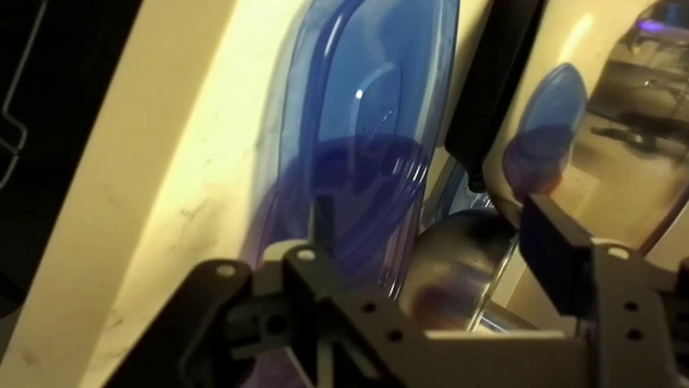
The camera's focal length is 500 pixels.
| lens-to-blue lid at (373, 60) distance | 24.6 centimetres |
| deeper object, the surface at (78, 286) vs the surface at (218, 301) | the surface at (78, 286) |
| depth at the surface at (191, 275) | 11.4 centimetres |
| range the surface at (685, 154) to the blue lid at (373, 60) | 17.4 centimetres |
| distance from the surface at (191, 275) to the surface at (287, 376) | 16.8 centimetres |
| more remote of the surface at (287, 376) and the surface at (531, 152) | the surface at (531, 152) |
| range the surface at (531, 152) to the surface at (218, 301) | 28.4 centimetres |
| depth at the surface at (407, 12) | 25.3 centimetres |
